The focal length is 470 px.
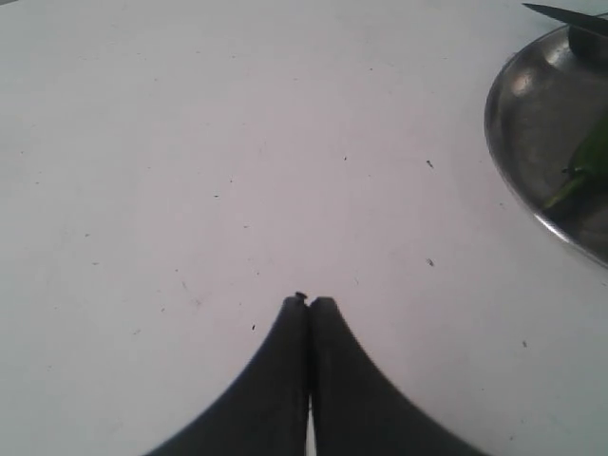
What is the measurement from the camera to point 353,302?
0.754ft

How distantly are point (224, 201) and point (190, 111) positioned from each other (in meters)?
0.112

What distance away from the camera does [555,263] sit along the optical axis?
22.6 cm

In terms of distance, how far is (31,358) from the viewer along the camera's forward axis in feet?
0.786

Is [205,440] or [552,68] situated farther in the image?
[552,68]

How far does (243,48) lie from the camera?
0.423 m

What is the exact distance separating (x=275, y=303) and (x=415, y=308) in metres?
0.069

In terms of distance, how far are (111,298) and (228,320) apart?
71 mm

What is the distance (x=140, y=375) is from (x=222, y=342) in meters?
0.041

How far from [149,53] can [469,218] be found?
34.2 cm

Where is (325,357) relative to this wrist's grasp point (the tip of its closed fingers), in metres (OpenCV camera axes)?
(0.003, -0.004, -0.033)

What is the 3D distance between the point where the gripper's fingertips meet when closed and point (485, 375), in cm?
11.4

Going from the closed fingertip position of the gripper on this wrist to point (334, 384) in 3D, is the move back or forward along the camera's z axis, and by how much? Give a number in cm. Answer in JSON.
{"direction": "back", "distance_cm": 4.2}

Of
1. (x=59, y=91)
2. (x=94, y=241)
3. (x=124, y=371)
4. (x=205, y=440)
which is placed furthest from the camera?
(x=59, y=91)

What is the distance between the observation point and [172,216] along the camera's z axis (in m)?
0.293

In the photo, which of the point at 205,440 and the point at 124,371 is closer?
the point at 205,440

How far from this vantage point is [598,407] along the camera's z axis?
0.182 meters

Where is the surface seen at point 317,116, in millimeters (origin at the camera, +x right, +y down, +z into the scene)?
(11, -65, 336)

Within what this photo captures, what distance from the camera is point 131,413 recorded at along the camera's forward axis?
0.696ft

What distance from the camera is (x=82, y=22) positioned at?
53.0cm

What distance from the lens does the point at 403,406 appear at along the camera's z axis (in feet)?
0.234

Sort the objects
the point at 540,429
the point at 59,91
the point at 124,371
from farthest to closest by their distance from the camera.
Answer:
the point at 59,91
the point at 124,371
the point at 540,429

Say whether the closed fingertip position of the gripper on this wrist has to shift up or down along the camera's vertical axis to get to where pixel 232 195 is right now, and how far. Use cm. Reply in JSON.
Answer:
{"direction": "up", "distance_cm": 3.9}

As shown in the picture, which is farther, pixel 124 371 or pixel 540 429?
pixel 124 371

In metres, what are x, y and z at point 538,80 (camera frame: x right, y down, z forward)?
(0.152, -0.082, 0.305)

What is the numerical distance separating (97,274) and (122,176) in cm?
8.4

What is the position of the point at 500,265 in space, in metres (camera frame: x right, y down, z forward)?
(0.097, 0.029, 0.230)
